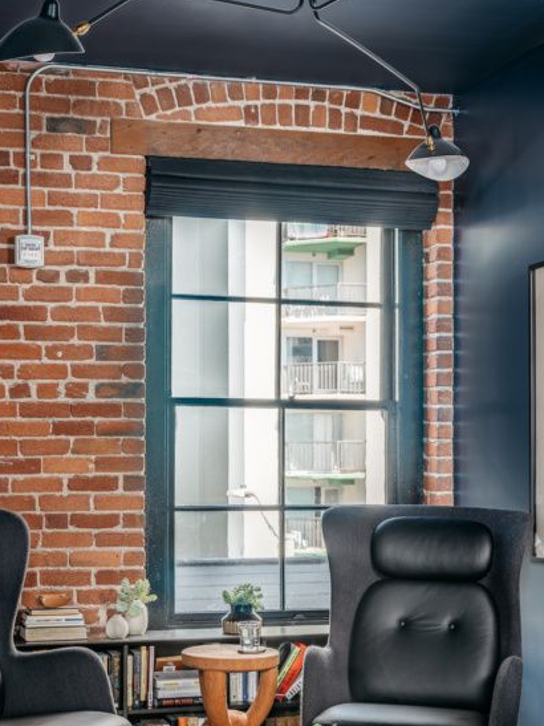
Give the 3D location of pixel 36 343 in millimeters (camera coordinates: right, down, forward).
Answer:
(-903, -74, 4908)

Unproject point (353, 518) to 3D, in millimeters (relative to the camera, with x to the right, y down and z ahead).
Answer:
(296, 563, 4570)

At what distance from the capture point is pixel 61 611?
4.62 meters

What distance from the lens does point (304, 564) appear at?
5233mm

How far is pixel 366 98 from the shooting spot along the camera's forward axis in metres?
5.36

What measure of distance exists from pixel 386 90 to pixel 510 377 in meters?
1.35

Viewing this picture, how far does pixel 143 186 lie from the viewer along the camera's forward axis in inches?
200

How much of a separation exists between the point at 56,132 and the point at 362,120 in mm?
1271

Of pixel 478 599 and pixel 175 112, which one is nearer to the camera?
pixel 478 599

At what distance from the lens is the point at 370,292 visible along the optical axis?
5.46 metres

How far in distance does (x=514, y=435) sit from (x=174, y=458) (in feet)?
4.46

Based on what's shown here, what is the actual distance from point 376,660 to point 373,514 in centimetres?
53

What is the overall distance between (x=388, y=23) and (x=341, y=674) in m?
2.28

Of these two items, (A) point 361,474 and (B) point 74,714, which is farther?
(A) point 361,474

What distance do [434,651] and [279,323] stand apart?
63.3 inches

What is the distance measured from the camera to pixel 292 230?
5394 millimetres

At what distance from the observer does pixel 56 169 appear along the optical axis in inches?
196

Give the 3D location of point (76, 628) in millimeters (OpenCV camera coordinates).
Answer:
(-714, 966, 4577)

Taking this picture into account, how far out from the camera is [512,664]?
13.2 ft

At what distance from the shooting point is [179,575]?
16.7 ft
